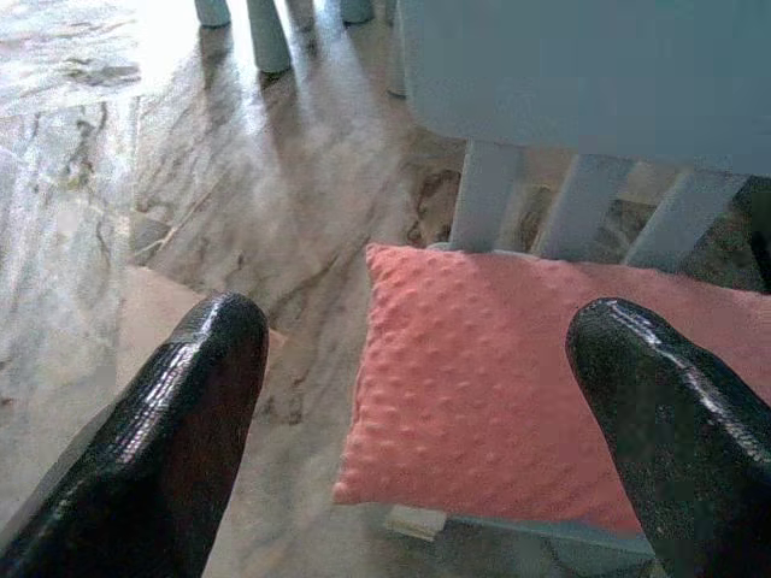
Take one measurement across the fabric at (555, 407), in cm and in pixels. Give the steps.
Physical size: about 21.4 cm
Edge pixels: (544, 521), (571, 263)
Size in pixels = sqrt((571 - 544)^2 + (521 - 263)^2) = 259 px
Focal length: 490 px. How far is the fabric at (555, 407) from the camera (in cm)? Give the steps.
Distance from the camera = focal length * physical size / size in pixels = 490 * 21.4 / 259 = 40.5 cm
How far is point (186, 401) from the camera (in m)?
0.067
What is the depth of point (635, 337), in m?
0.083
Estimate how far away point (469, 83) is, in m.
0.333
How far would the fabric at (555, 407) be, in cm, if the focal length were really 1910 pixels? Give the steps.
Distance from the camera = focal length * physical size / size in pixels = 1910 * 21.4 / 259 = 157.8 cm
